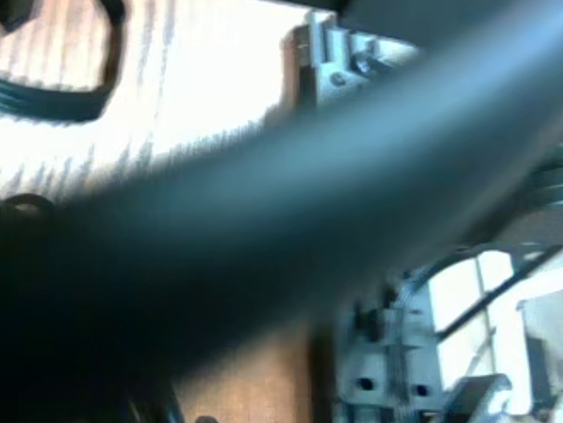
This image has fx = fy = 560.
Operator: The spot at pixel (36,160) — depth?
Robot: about 0.251 metres
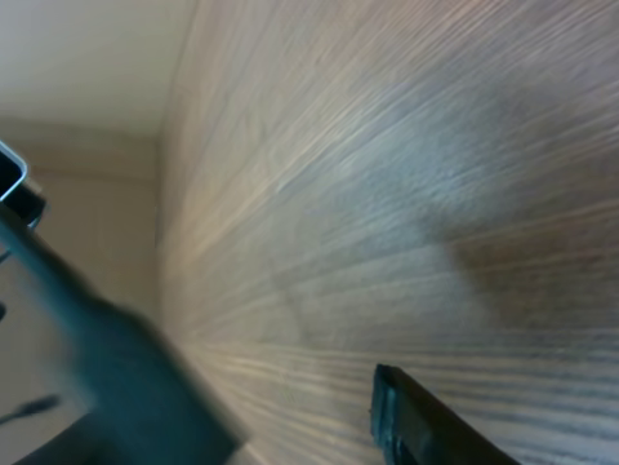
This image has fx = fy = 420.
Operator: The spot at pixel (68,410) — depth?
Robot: about 0.776 metres
